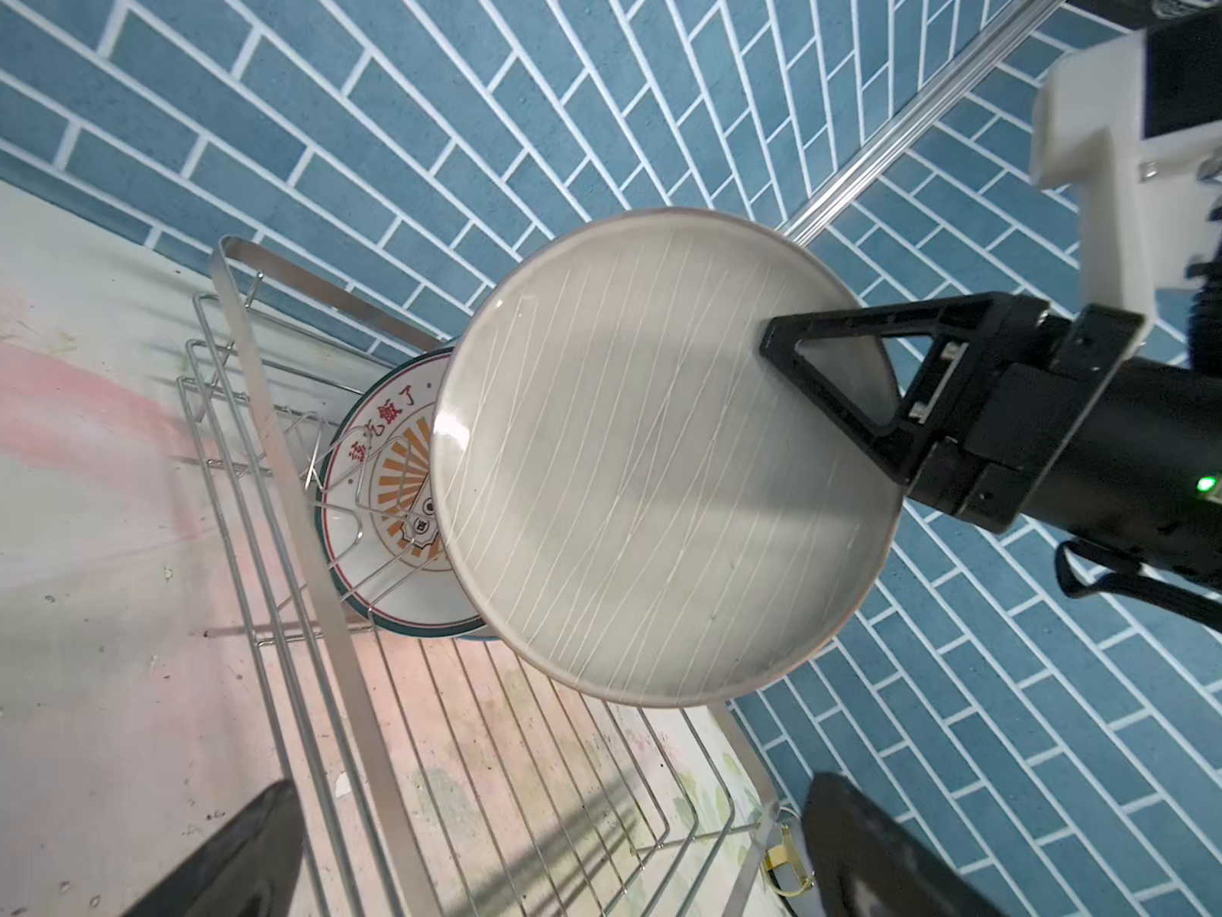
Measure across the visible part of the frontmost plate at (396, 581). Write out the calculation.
Physical size ≈ 16.4 cm
Edges: (376, 383), (406, 634)
Apparent size = √((406 − 376)² + (634 − 383)²) = 253 px
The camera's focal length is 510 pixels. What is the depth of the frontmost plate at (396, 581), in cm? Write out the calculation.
Distance from the camera = focal length × physical size ÷ apparent size = 510 × 16.4 ÷ 253 = 33.1 cm
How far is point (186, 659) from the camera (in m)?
0.25
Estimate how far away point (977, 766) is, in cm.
59.0
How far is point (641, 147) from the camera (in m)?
0.56
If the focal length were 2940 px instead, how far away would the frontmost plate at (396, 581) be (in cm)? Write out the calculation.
Distance from the camera = focal length × physical size ÷ apparent size = 2940 × 16.4 ÷ 253 = 190.6 cm
